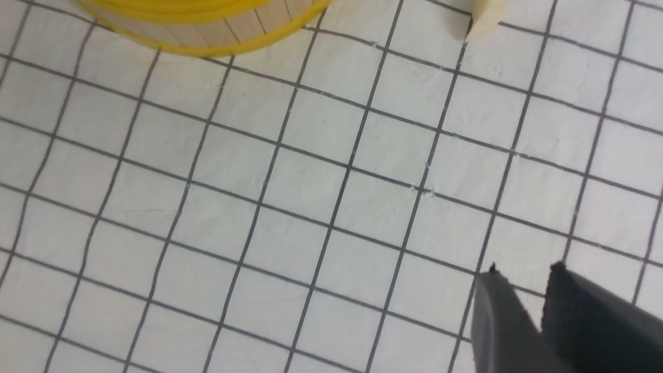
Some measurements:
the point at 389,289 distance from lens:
12 inches.
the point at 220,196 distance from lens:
12 inches.
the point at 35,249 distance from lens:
12 inches.
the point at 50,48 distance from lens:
13 inches.
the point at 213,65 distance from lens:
12 inches.
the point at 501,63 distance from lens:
12 inches.
